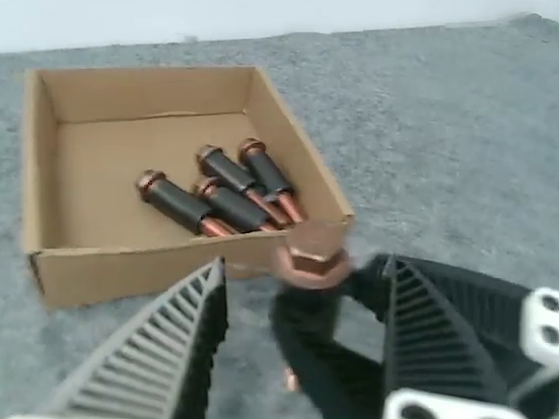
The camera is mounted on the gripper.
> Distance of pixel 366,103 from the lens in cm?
39.9 cm
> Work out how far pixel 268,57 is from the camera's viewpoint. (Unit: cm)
43.1 cm
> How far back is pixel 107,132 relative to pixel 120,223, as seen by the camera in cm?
5.4 cm
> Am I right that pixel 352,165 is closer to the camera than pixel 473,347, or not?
No
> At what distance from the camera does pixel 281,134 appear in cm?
29.8 cm
